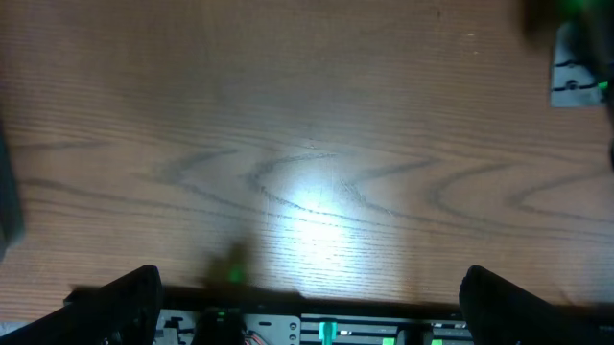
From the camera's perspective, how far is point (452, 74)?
0.315 metres

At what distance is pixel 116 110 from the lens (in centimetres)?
32.4

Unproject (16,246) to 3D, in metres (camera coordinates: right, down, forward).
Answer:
(-0.357, 0.090, 0.377)

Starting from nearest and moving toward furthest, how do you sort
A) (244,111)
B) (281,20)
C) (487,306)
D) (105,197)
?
(487,306) < (281,20) < (244,111) < (105,197)

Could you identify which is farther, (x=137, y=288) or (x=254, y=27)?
(x=254, y=27)

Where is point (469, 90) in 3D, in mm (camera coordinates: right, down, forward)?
(166, -86, 320)

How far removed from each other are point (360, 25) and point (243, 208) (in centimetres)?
23.2

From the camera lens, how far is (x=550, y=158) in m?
0.346

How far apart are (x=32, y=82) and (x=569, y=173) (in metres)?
0.588

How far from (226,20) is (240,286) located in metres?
0.310

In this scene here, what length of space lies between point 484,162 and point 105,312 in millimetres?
371

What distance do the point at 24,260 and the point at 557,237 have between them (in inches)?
26.12

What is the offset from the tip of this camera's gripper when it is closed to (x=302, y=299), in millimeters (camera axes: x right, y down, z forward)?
(-7, 133, 314)

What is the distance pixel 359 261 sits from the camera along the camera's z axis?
39.0cm

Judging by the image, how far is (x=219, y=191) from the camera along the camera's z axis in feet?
1.168

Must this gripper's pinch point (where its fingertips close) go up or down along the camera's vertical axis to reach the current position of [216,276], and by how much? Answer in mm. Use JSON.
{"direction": "down", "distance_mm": 98}

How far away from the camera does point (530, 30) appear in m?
0.301

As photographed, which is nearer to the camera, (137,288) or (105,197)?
(137,288)

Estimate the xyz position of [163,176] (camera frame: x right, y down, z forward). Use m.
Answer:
(-0.164, 0.004, 0.349)

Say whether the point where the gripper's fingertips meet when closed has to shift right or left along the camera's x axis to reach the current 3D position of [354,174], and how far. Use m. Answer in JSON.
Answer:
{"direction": "right", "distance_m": 0.052}

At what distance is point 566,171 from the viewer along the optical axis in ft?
1.153

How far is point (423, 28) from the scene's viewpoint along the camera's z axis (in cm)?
30.0

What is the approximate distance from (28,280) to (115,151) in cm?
22.5

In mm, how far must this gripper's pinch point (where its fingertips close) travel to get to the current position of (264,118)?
254

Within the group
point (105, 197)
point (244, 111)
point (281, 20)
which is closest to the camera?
point (281, 20)

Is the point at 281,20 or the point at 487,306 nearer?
the point at 487,306

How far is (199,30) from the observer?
0.299 meters
